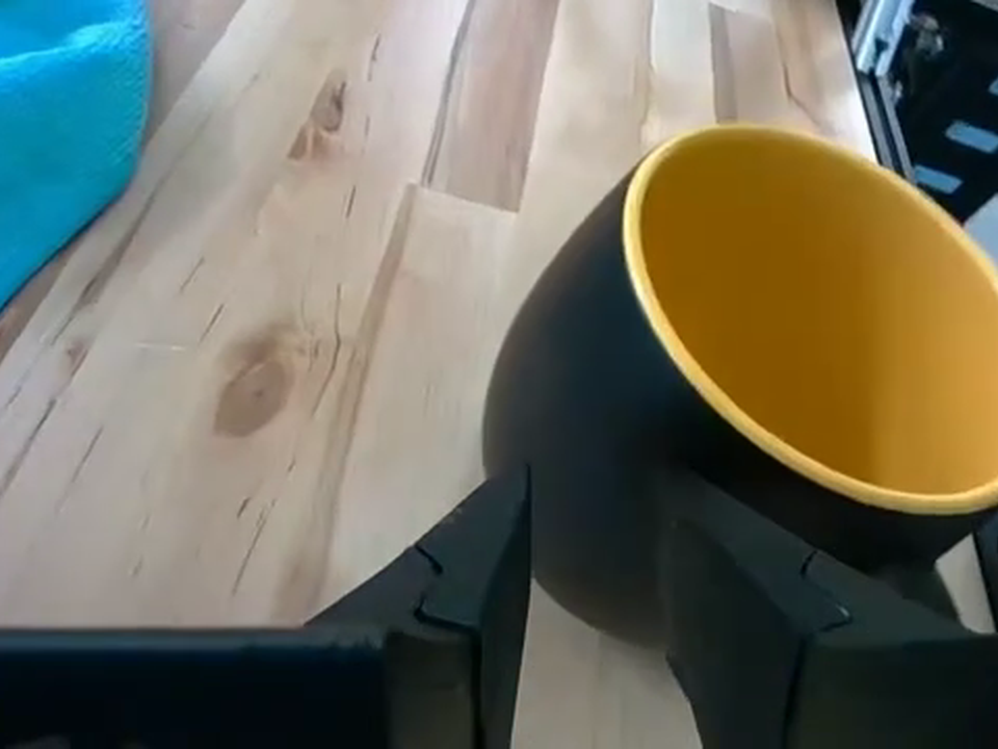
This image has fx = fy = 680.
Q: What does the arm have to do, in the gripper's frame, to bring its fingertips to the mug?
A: The fingertips need to go 4.8 cm to the right, 0.7 cm up and 6.7 cm forward.
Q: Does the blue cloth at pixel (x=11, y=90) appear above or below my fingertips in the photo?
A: The blue cloth at pixel (x=11, y=90) appears above the fingertips in the photo.
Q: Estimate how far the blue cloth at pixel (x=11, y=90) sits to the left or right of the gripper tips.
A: 16.5 cm to the left or so.
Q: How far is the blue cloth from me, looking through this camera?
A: I'd estimate 19.4 cm.
